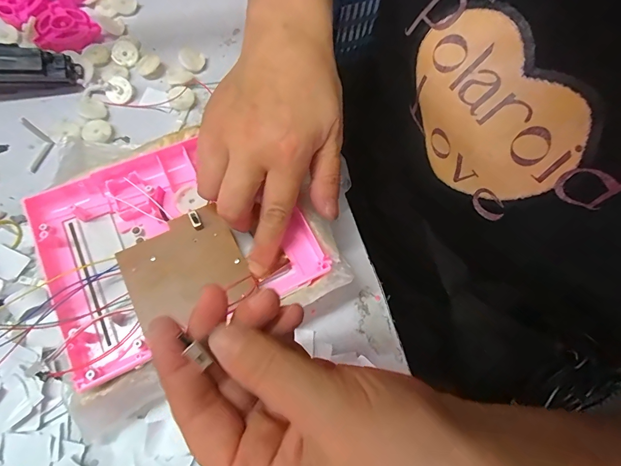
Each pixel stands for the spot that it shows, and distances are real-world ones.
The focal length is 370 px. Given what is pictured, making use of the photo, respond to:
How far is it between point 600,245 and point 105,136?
37.0cm

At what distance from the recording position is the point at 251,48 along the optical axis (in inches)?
9.06

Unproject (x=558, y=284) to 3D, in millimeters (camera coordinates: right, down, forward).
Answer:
(181, 37, 273)

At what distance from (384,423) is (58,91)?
0.37m

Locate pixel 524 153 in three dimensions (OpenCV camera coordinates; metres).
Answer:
(0.100, -0.037, 0.174)

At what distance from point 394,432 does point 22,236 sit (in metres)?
0.29

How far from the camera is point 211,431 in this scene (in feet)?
0.47

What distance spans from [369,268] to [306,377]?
162mm

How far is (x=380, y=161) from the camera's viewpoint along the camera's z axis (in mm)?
315

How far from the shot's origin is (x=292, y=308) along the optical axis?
165mm

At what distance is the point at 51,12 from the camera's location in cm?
34.3

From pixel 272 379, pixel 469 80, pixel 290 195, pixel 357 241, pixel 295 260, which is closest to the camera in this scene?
pixel 272 379

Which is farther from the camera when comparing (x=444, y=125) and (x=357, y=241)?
(x=357, y=241)

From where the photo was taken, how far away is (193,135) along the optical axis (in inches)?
10.75

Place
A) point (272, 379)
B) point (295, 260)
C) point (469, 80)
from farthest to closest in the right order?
point (295, 260)
point (469, 80)
point (272, 379)

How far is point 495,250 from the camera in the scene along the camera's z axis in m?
0.30

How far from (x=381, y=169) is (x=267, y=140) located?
13.6 centimetres

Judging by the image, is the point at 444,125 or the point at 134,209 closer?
the point at 444,125

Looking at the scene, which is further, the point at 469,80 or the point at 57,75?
the point at 57,75

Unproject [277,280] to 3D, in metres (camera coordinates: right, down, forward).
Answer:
(-0.022, 0.032, 0.249)

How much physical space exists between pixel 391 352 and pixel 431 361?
8.0 centimetres

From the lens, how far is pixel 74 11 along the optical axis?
0.35 m

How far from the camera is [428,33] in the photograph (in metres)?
0.20
